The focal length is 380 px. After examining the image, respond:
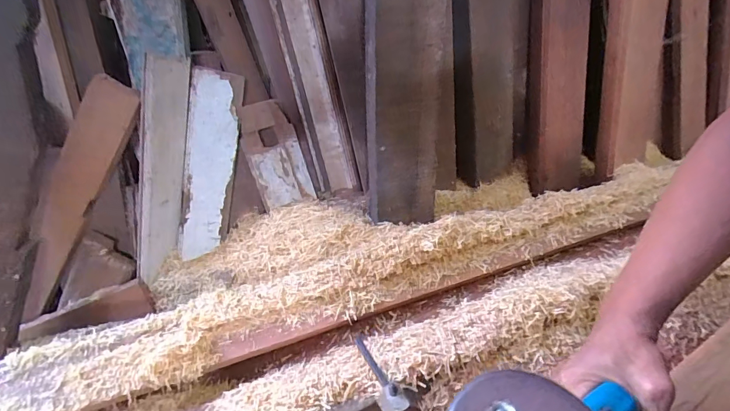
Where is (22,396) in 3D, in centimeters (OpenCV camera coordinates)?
(-57.8, 32.3, 65.8)

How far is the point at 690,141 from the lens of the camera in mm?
1314

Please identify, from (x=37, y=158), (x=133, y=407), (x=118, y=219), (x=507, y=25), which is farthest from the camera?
(x=507, y=25)

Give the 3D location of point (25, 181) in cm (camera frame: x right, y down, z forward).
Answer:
(-66.5, -4.6, 77.3)

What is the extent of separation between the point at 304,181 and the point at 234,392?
502mm

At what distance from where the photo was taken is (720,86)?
1283 mm

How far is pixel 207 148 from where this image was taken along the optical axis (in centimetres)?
89.6

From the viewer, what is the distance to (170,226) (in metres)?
0.902

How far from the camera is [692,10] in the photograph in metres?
1.133

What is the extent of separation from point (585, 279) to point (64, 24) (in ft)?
3.842

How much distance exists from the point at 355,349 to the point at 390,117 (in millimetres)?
477

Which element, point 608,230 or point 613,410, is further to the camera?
point 608,230

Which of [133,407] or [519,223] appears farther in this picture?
[519,223]

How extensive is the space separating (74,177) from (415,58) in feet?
2.456

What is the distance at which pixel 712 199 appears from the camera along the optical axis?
14.81 inches

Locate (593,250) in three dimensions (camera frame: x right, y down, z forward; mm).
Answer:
(579, 113, 955)

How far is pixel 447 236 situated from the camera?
840 millimetres

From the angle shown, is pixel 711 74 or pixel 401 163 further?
pixel 711 74

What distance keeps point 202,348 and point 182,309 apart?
0.095 m

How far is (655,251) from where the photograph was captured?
384mm

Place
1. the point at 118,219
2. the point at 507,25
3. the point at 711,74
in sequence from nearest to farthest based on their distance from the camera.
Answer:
1. the point at 118,219
2. the point at 507,25
3. the point at 711,74

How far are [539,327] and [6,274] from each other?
1055mm

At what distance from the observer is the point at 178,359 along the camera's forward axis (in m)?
0.682
